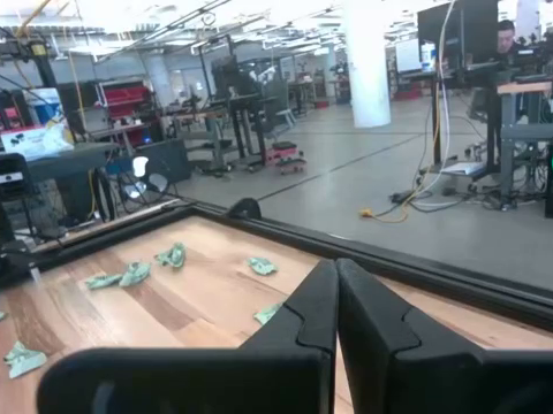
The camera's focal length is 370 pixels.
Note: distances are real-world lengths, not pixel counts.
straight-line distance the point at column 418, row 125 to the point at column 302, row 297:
489 cm
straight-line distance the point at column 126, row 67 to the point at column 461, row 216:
425 cm
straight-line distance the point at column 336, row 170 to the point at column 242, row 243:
381 cm
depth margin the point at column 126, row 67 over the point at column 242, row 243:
411 cm
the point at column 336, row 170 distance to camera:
434 cm
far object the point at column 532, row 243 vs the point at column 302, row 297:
The point at column 532, row 243
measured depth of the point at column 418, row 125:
452 cm
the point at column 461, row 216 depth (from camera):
274 cm
